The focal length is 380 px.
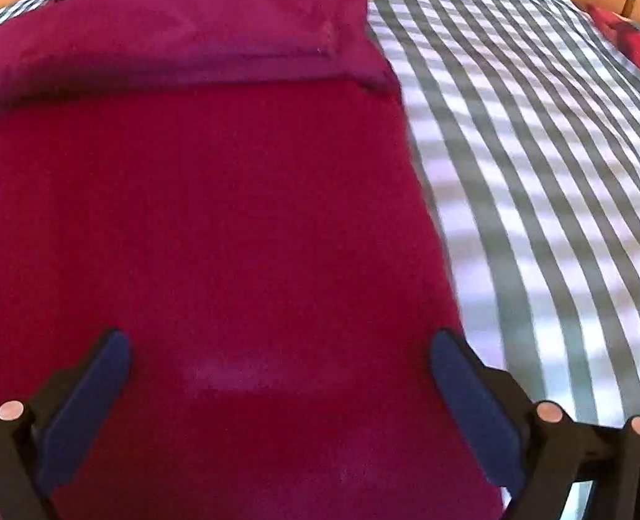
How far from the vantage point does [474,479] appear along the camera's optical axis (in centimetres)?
9.5

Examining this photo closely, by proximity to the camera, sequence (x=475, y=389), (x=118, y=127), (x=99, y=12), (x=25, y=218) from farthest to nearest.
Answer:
(x=99, y=12), (x=118, y=127), (x=25, y=218), (x=475, y=389)

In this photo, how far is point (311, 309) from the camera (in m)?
0.12

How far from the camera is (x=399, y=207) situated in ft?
0.47

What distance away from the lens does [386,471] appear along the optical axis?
9.7 centimetres

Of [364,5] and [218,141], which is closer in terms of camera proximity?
[218,141]

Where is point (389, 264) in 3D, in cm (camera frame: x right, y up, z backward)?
(2.4, -0.2, -13.0)

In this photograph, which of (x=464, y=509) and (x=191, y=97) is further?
(x=191, y=97)

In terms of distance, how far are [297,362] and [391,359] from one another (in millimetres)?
28

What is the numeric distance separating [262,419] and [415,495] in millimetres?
50

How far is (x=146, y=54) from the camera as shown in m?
0.16

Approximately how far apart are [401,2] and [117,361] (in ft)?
1.11

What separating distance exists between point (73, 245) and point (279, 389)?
3.69 inches

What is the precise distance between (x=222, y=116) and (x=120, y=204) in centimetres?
6.1

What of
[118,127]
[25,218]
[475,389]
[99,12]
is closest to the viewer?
[475,389]

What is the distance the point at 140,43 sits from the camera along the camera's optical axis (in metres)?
0.17

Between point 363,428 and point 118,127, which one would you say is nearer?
point 363,428

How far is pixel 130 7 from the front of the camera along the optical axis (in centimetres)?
19.1

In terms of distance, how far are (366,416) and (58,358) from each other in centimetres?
10.0

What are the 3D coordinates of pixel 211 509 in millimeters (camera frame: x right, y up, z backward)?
(-27, -71, -88)

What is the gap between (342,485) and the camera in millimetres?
95

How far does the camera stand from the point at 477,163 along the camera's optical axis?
0.17 meters

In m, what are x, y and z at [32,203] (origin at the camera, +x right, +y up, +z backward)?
(-0.125, 0.023, -0.133)
